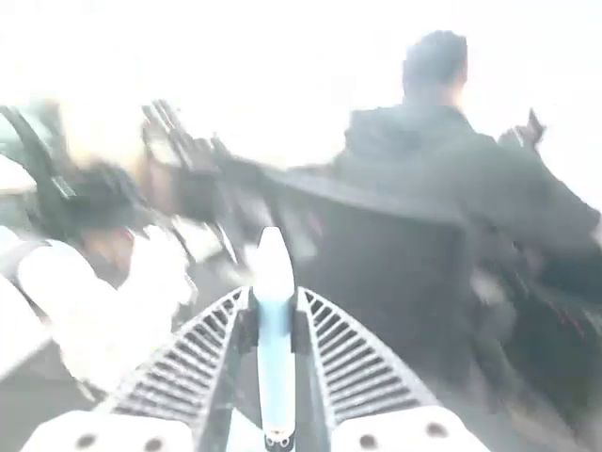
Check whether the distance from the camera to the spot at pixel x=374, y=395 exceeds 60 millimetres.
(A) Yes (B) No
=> (A)
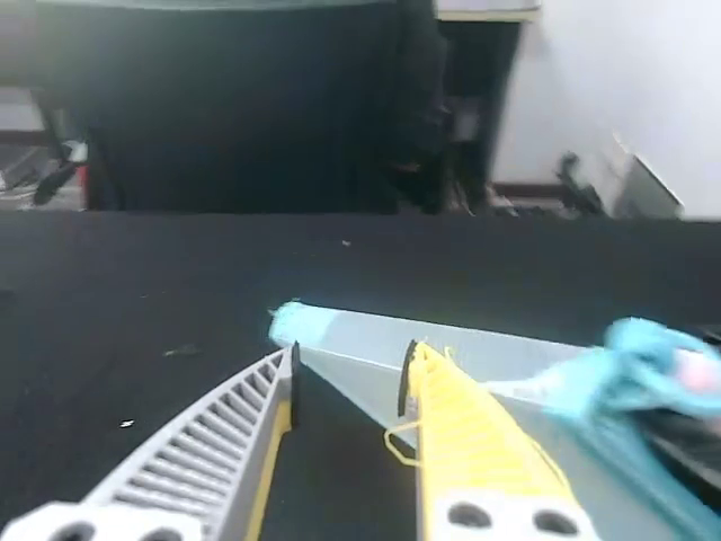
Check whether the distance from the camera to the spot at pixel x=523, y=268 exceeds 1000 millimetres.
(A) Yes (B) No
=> (B)
